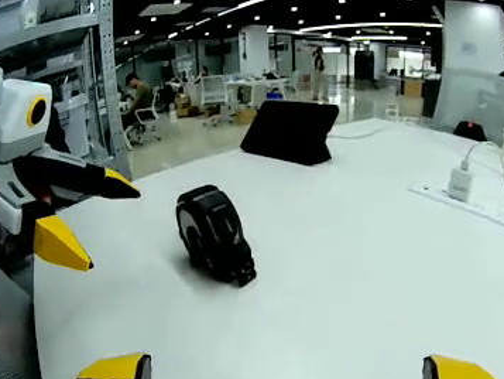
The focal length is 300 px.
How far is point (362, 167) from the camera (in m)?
0.60
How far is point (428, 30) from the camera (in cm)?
457.8
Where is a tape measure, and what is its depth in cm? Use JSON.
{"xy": [218, 234], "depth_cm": 28.2}
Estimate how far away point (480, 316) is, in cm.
23.4
